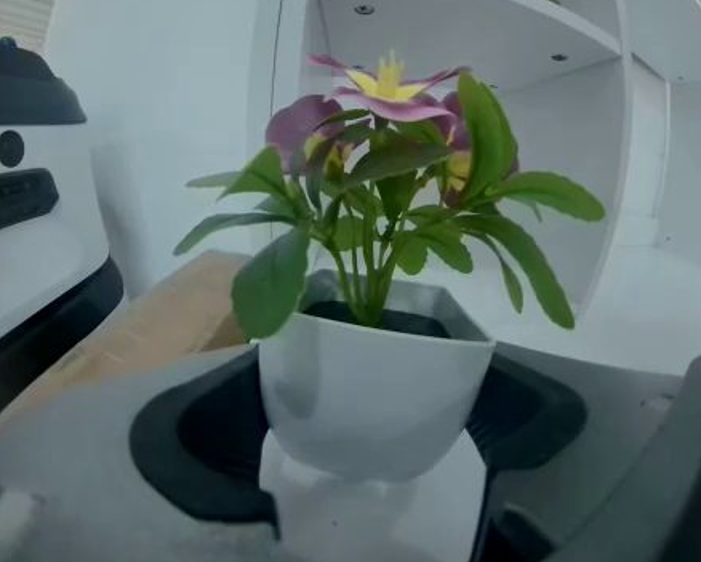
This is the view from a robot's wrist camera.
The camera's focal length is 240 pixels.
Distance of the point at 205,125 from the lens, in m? Approx. 0.365 metres.
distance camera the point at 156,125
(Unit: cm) Approx. 36.6 centimetres.
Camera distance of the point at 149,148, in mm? Approx. 390 millimetres.
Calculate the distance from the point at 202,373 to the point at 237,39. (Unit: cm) Approx. 53.1 centimetres.
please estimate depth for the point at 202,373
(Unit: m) Approx. 0.078 metres.
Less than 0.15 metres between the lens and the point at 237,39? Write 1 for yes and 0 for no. 0
